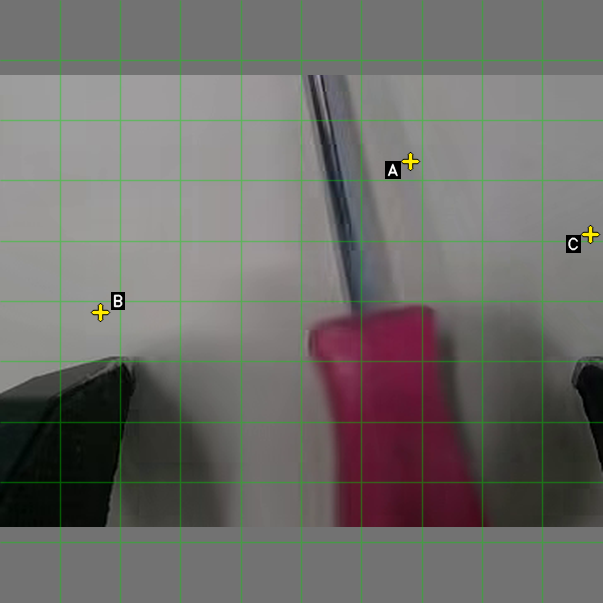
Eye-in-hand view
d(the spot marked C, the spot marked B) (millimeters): 82
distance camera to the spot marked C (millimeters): 111
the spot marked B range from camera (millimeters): 104
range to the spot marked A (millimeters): 114
